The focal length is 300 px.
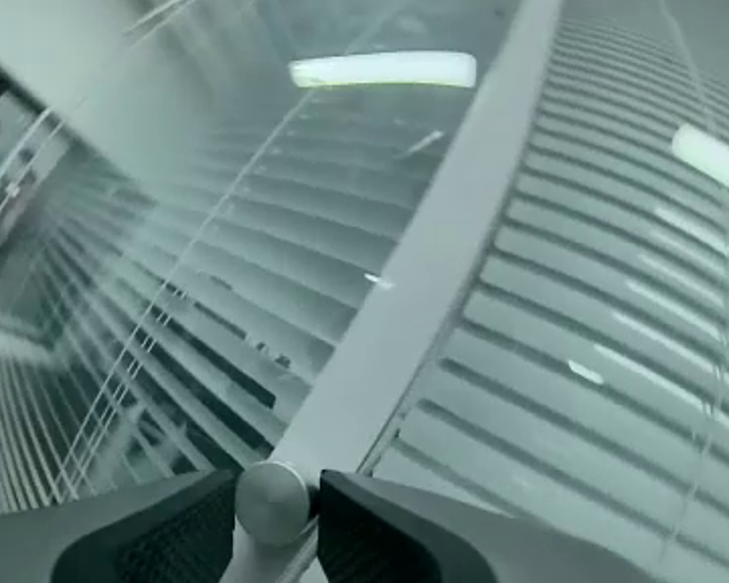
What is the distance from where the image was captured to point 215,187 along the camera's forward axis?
0.730 ft

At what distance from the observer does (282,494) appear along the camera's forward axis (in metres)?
0.10

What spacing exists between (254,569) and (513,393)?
0.421 feet

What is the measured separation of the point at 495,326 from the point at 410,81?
19.5 centimetres

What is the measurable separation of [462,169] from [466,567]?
0.476 feet

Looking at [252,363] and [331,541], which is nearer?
[331,541]

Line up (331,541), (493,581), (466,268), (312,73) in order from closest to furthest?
(493,581)
(331,541)
(466,268)
(312,73)

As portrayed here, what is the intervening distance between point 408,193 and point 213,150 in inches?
7.67

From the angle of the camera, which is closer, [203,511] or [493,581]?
[493,581]

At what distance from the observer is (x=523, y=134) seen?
146 millimetres

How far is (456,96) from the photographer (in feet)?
0.64

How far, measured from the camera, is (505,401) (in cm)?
11.0

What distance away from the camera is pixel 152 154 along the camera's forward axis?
290 millimetres

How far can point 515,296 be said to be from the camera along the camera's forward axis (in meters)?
0.13

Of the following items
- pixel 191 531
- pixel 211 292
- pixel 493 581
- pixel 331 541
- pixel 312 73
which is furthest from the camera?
pixel 312 73

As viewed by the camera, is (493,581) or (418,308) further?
(418,308)

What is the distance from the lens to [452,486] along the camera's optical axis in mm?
99

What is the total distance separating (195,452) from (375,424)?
10.1cm

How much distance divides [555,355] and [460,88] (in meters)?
0.18

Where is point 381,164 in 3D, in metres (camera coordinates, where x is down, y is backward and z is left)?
(-0.075, -0.183, -0.012)

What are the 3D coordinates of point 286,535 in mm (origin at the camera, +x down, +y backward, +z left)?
(94, -93, 26)

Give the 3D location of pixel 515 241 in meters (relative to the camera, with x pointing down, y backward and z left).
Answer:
(-0.023, -0.138, -0.068)

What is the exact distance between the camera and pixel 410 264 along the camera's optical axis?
12.7 centimetres
